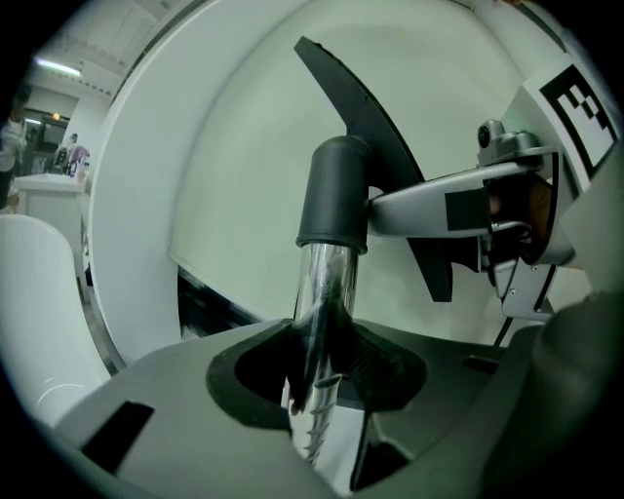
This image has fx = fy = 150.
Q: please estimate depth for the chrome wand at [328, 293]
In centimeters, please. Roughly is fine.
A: 8cm
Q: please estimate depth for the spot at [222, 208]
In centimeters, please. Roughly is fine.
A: 21cm
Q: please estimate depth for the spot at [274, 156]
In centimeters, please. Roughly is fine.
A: 19cm
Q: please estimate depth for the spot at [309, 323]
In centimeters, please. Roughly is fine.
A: 8cm
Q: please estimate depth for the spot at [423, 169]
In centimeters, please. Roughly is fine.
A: 15cm
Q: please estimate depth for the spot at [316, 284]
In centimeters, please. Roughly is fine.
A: 8cm
